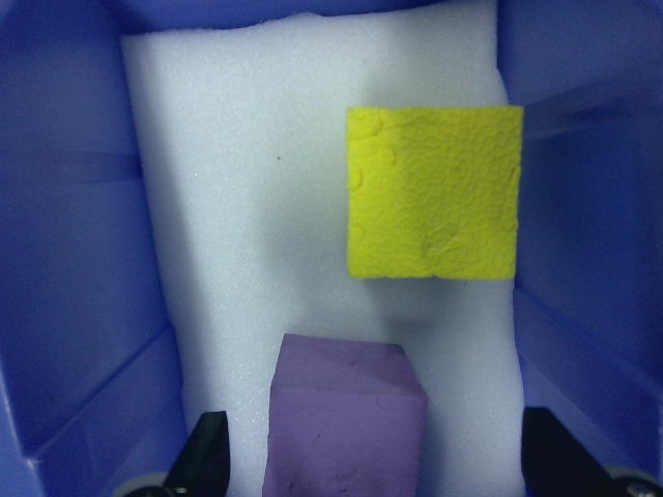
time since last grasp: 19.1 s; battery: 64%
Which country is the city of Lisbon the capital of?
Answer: Portugal
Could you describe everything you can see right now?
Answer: I'm looking down into a blue bin with a white, foam-like lining at the bottom. There is a yellow cube on the right side and a purple cube nearer to my gripper. The dark tips of my gripper show at the bottom corners of the view.
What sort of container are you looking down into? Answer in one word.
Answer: Bin
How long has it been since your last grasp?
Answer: 19.1 seconds
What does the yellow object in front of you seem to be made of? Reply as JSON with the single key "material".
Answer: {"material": "foam"}
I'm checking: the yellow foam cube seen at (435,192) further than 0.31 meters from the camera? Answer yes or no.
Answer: No
